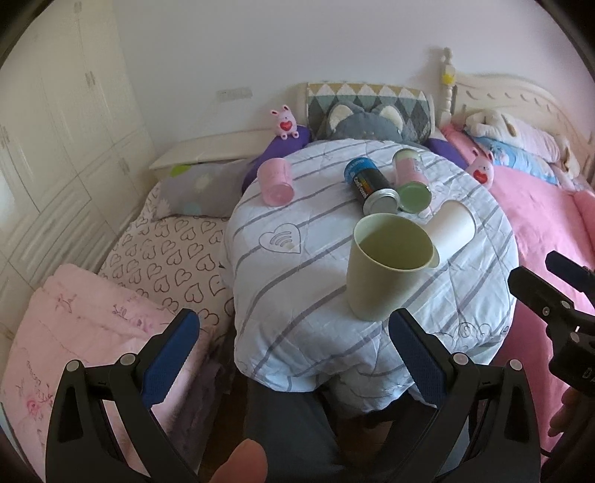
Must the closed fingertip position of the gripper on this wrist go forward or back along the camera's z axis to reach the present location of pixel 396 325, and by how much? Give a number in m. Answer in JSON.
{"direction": "back", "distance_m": 0.029}

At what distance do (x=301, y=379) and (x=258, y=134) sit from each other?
1457 millimetres

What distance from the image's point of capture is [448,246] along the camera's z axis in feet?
0.832

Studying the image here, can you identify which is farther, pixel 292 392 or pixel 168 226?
pixel 168 226

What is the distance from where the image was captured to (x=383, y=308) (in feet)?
0.714

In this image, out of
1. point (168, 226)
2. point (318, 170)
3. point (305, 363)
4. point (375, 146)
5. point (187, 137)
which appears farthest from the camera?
point (187, 137)

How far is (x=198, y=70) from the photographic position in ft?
3.791

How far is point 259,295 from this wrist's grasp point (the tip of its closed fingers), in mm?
183

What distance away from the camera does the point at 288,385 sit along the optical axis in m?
0.348

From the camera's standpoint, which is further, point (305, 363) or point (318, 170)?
point (318, 170)

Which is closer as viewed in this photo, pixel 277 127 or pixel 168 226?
pixel 277 127

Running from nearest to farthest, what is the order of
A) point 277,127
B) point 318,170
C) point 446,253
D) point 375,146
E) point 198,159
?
point 446,253, point 318,170, point 375,146, point 277,127, point 198,159

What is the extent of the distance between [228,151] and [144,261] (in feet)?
2.630

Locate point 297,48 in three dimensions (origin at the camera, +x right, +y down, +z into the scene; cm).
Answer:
(2.7, -114.5, 96.9)

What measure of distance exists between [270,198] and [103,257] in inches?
68.18

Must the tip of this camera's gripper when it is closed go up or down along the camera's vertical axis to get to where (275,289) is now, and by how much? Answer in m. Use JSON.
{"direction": "down", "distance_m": 0.024}

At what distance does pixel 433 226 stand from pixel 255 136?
1.391m

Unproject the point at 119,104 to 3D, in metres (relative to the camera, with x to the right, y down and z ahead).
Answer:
(-1.416, -1.141, 1.195)

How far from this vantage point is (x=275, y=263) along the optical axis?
323 millimetres

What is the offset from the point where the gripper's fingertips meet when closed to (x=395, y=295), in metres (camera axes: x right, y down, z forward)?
(0.097, 0.013, 0.065)

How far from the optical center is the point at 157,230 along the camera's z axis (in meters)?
1.132

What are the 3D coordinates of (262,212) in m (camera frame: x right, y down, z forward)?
(-0.054, -0.057, 0.406)

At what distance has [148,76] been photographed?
3.894 ft

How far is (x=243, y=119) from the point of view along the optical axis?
141.7cm

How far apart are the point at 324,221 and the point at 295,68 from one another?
1.235 meters

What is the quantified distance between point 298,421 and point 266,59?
5.363 feet

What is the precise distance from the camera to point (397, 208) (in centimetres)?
34.4
